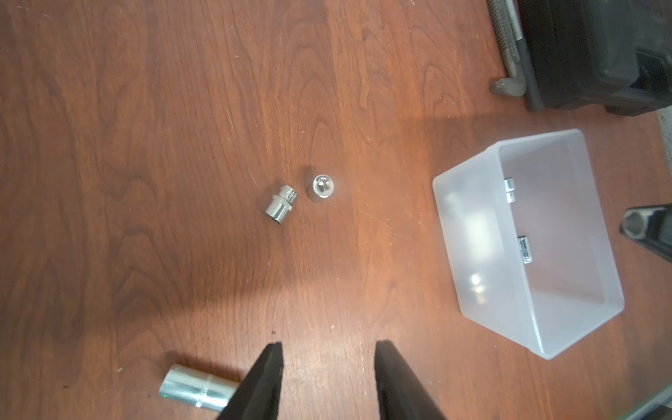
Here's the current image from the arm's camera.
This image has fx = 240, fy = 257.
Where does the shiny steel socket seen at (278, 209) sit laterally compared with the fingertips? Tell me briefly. Should be 3.8 cm to the left.
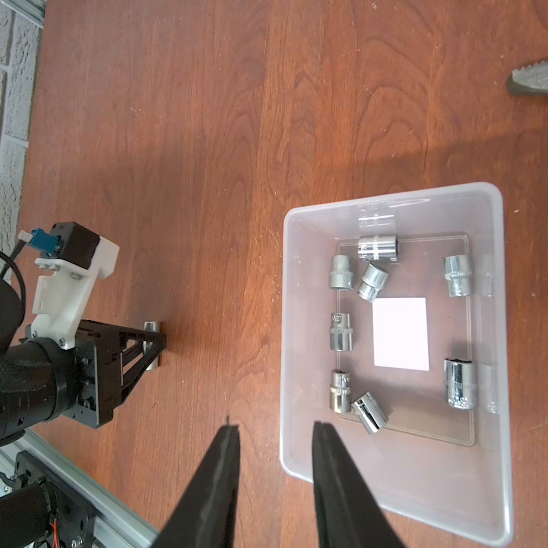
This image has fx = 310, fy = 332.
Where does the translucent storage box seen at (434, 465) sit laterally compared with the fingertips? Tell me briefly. Should be 9.9 cm to the right.
